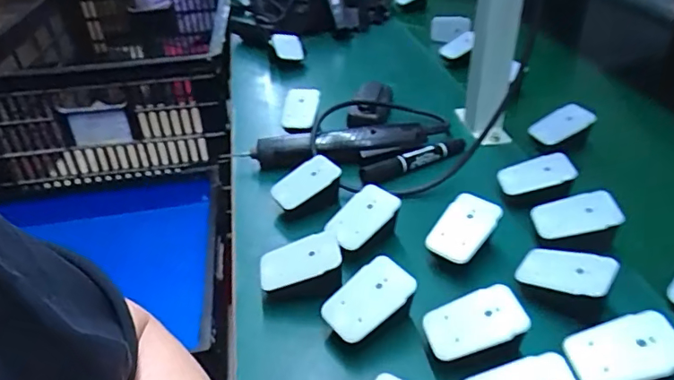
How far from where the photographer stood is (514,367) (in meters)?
0.326

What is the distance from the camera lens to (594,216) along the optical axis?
0.443 m

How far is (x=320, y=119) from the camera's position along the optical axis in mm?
622

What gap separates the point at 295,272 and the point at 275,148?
21.1cm

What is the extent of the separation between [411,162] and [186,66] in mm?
489

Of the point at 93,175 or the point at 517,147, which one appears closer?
the point at 517,147

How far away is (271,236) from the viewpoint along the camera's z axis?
1.636 feet

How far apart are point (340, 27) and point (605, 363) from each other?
2.425 ft

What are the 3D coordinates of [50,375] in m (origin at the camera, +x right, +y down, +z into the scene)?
(-0.110, 0.071, 0.194)

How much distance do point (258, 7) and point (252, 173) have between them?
0.560m

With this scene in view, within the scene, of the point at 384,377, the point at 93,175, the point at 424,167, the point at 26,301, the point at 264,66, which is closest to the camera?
the point at 26,301

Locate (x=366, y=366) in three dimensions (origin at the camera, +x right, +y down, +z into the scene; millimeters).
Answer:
(22, 130, 374)

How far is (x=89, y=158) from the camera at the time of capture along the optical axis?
36.96 inches

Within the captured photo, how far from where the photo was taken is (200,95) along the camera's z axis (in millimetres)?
898

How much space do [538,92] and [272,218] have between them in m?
0.476

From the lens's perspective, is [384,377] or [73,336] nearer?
[73,336]

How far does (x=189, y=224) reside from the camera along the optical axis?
1003 millimetres

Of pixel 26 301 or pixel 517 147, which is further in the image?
pixel 517 147

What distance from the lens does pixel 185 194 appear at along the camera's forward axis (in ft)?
3.244

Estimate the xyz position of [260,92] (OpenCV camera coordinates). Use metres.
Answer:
(-0.124, -0.157, 0.815)

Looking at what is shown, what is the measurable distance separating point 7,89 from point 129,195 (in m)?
0.271

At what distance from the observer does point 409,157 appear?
56.6 centimetres

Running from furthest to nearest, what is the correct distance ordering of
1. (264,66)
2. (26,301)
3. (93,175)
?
(93,175) → (264,66) → (26,301)
